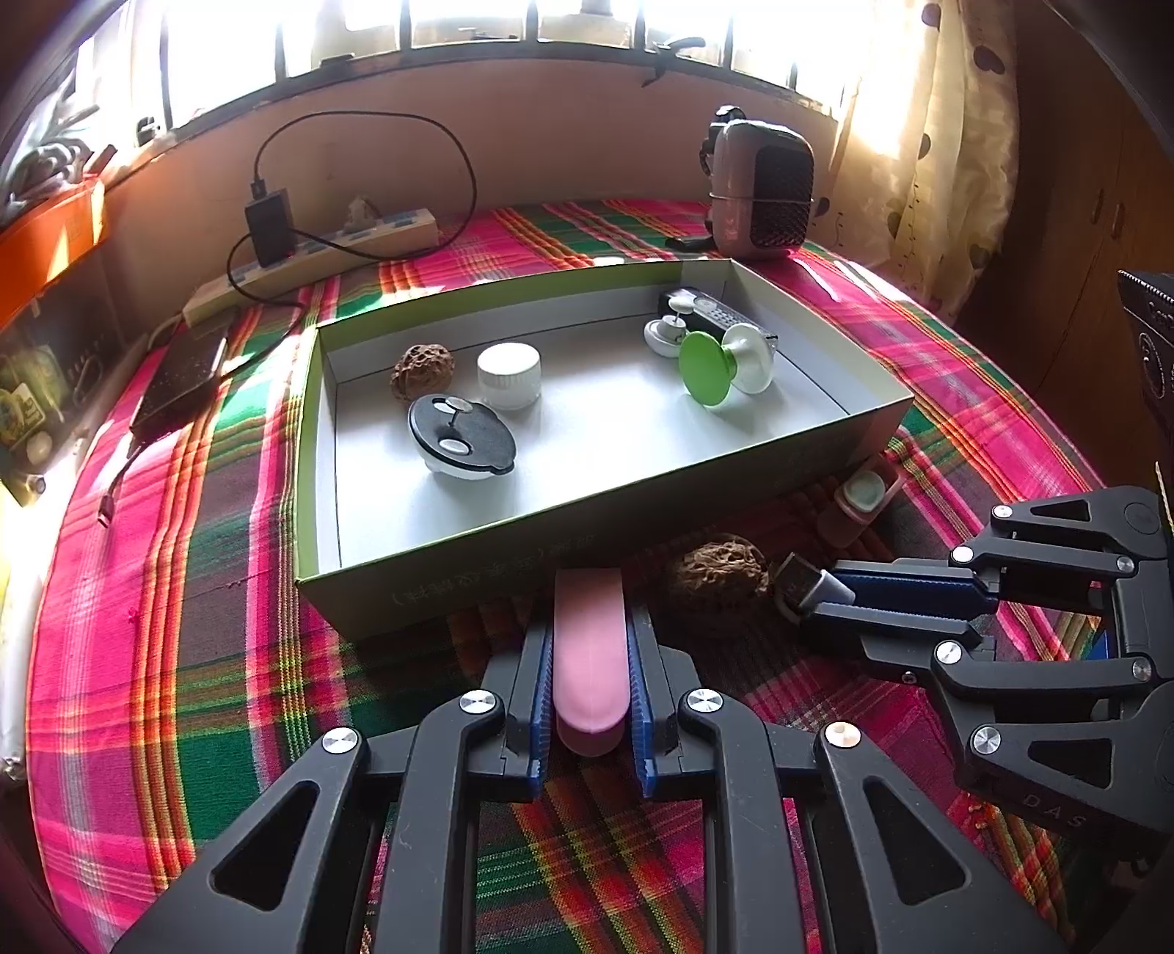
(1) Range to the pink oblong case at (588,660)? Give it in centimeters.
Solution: About 10 cm
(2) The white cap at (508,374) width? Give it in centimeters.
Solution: About 3 cm
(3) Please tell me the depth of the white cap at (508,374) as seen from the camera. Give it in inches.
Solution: About 7 in
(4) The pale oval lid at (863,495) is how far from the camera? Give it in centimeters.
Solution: About 14 cm
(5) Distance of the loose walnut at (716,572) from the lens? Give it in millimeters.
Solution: About 114 mm
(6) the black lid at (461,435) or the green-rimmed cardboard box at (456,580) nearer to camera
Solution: The green-rimmed cardboard box
